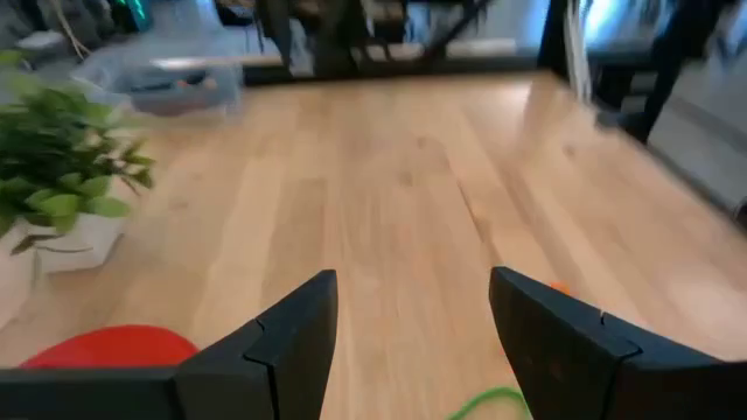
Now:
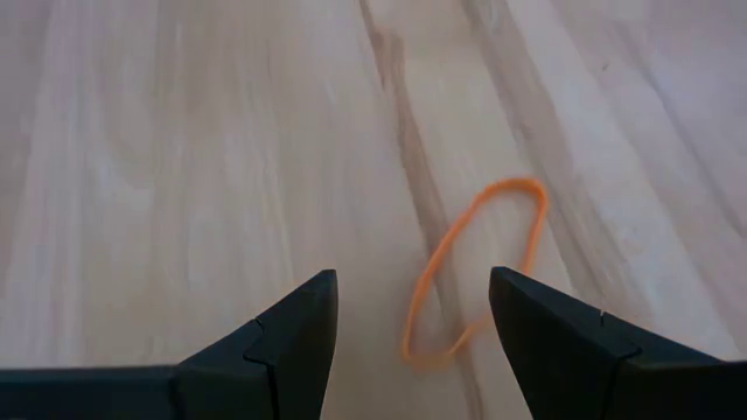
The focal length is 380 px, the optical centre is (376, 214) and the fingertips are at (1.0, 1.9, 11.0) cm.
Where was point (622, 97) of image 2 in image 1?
[610, 255]
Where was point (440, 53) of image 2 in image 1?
[510, 229]
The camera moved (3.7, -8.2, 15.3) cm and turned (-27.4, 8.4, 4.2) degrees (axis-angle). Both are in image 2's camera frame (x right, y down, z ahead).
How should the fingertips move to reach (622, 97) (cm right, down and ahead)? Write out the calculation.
Match in image 1: (610, 255)
Lens distortion: small
Corrected for the turn = (610, 255) rotated by (27.4, -8.4, -4.2) degrees = (548, 54)
Shift in x = 548 - 622 = -74 px
Pixels from centre = 548 - 376 = 172 px
Depth = (focal length * move right - pixels from centre * move ahead) / shift = (380 * 3.7 - 172 * 15.3) / (-74) = (1406 - 2631.6) / (-74) = -1225.6 / (-74) = 16.6 cm
Right of the camera = (x - centre x) * depth / focal length = (622 - 376) * 16.6 / 380 = 10.7 cm
Down from the camera = (y - centre y) * depth / focal length = (97 - 214) * 16.6 / 380 = -5.1 cm
From the fingertips = (right, down, depth) - fingertips = (10.7, -5.1, 16.6) - (1.0, 1.9, 11.0) = (9.7, -7.0, 5.6) cm
Is that point where the fingertips would close? no
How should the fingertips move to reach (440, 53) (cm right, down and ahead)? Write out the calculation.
Match in image 1: (510, 229)
Lens distortion: small, but there's too little parallax to triangulate reliably
Depth by eye ~ 17.2 cm
Right of the camera = (x - centre x) * depth / focal length = (440 - 376) * 17.2 / 380 = 2.9 cm
Down from the camera = (y - centre y) * depth / focal length = (53 - 214) * 17.2 / 380 = -7.3 cm
From the fingertips = (right, down, depth) - fingertips = (2.9, -7.3, 17.2) - (1.0, 1.9, 11.0) = (1.9, -9.2, 6.2) cm
Is that point where the fingertips would close? no
